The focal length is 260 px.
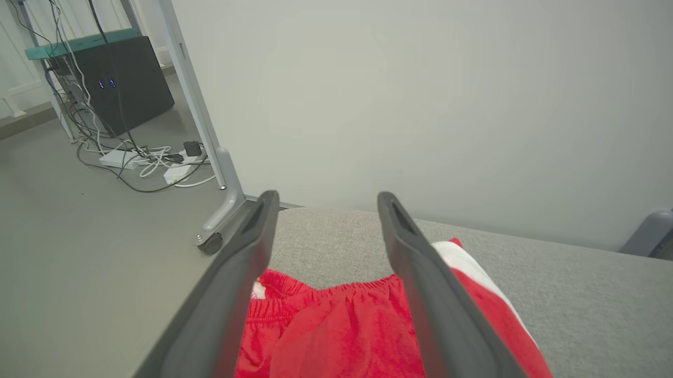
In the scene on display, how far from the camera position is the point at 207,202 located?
2.996 feet

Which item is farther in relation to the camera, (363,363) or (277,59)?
(277,59)

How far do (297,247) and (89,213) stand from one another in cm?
108.0

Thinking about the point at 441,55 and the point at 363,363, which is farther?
the point at 441,55

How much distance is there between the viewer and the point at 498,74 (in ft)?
1.304

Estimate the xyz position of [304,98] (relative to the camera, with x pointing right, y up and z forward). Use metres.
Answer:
(-0.069, 0.178, 0.542)

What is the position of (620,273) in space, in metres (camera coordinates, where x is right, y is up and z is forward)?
(0.255, -0.081, 0.220)

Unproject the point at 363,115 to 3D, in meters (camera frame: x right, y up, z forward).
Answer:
(0.052, 0.137, 0.518)

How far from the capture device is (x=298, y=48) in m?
0.484

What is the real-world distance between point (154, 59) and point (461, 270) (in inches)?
78.89

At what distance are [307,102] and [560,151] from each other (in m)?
0.471

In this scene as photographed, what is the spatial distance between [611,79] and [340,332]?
0.498 metres

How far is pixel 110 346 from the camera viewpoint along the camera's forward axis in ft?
1.776

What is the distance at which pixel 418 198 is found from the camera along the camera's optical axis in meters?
0.586

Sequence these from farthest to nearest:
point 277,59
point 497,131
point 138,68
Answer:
point 138,68
point 277,59
point 497,131

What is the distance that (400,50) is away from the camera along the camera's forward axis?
427 mm

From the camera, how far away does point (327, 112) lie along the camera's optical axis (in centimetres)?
54.1

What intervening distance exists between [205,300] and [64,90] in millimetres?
1937

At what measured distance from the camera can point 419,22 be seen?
39.5 centimetres

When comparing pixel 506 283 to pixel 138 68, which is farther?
pixel 138 68

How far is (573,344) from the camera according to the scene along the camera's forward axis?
171 mm

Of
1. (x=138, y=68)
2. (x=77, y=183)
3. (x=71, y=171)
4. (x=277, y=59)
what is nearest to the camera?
(x=277, y=59)

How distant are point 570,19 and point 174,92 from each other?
237.0 centimetres
